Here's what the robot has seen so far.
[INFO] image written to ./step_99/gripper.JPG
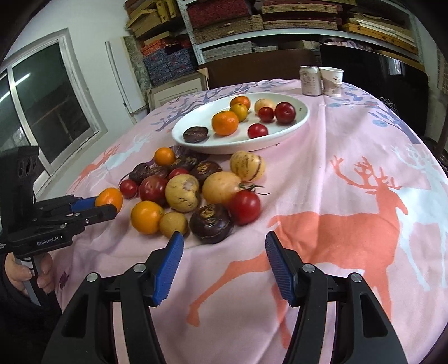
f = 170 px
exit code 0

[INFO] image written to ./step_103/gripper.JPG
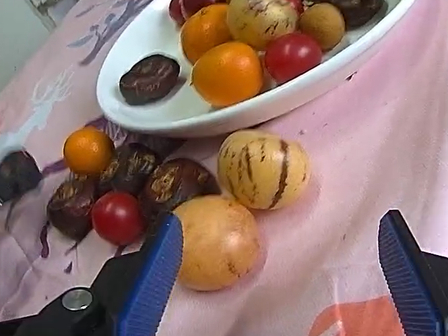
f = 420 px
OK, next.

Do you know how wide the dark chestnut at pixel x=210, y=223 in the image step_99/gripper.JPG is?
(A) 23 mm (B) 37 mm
B
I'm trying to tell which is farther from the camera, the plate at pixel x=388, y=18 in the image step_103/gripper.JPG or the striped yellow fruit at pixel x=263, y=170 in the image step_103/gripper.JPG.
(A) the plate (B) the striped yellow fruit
A
